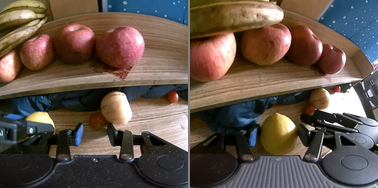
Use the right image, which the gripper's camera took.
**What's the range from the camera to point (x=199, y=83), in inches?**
About 3.8 inches.

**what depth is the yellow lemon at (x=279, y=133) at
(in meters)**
The depth is 0.124 meters.

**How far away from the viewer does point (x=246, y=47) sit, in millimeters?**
The depth is 111 millimeters.

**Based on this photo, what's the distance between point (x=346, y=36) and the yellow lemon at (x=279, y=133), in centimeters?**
Close to 34.2 centimeters.

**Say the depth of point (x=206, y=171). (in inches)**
1.4 inches or so.

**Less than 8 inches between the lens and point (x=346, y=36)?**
no

